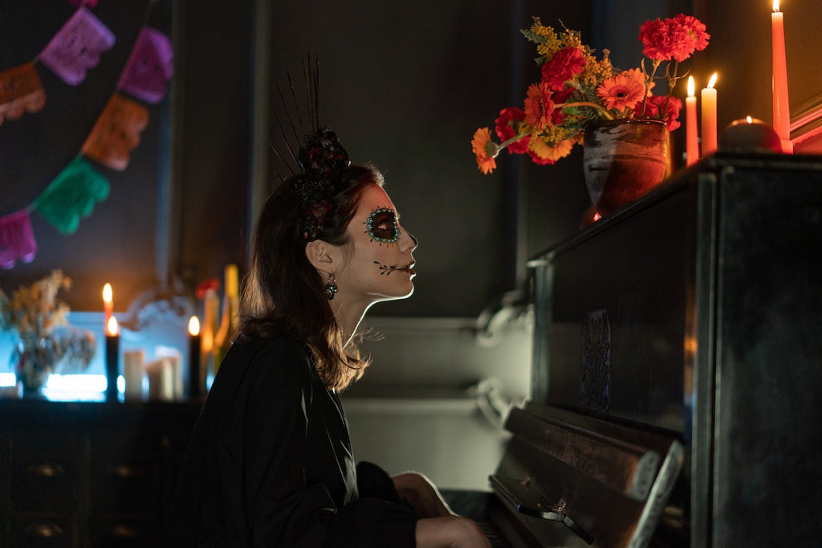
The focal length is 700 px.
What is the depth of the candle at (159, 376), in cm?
268.2
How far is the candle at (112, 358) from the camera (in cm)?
265.8
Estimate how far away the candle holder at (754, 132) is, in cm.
99.7
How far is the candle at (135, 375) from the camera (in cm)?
269.7
